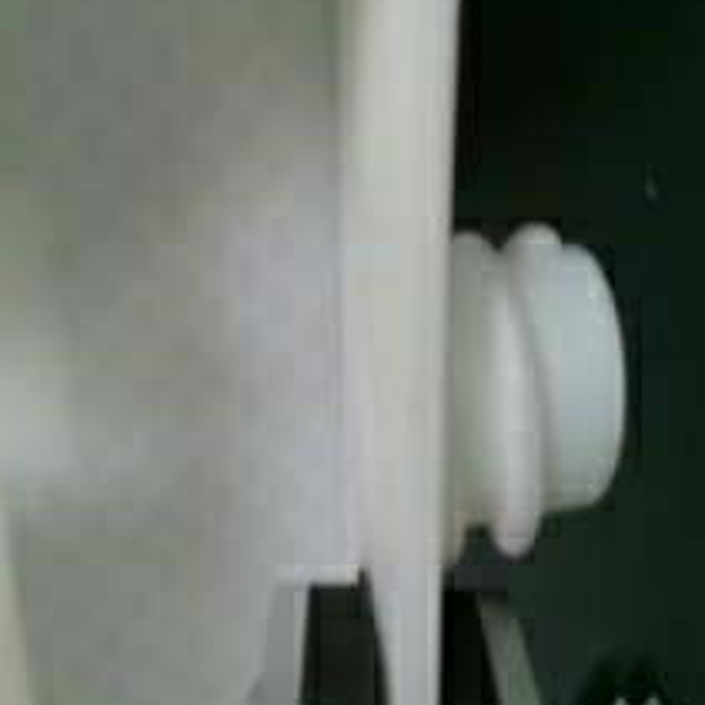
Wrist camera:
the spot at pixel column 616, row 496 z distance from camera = 0.121 m
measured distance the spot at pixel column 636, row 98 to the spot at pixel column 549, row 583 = 0.061 m
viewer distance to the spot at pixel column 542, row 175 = 0.103 m
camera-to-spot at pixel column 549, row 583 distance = 0.121 m
